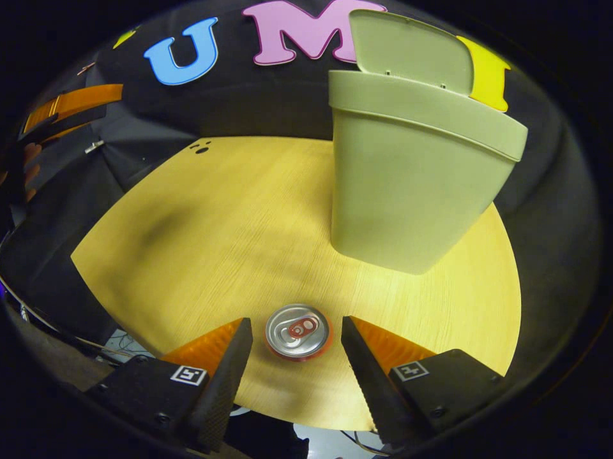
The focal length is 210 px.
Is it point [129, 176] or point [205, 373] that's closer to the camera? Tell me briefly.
I'd say point [205, 373].
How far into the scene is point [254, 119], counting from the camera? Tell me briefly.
It's 58.9 centimeters away.
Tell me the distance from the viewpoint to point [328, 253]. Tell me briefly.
31.4 centimeters, roughly.
